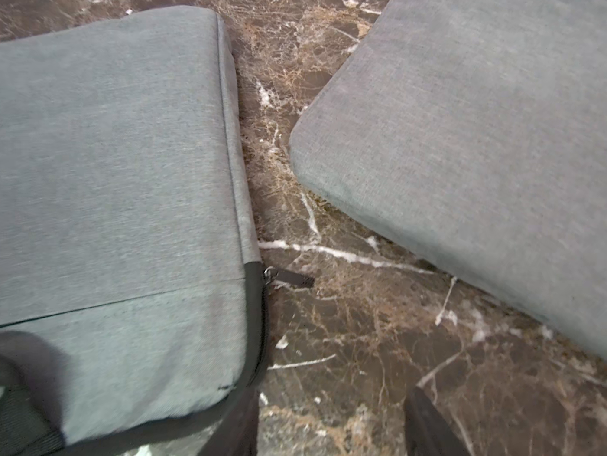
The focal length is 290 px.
**Question:** 10cm: is the surface at <329, 68> farther than that from the camera? Format: JSON
**Answer:** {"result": true}

**Question:** Can you tell how far the surface at <124, 63> is from the camera? Measure in centimeters. No need to be exact. Format: JSON
**Answer:** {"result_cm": 25}

**Question:** distance from the surface at <62, 198> to the surface at <228, 285>? Measure in centimeters. No need to be exact. Format: JSON
**Answer:** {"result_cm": 13}

**Question:** Would you say the surface at <238, 177> is behind the surface at <523, 272>, depth-wise, from the camera's view? Format: JSON
**Answer:** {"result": true}

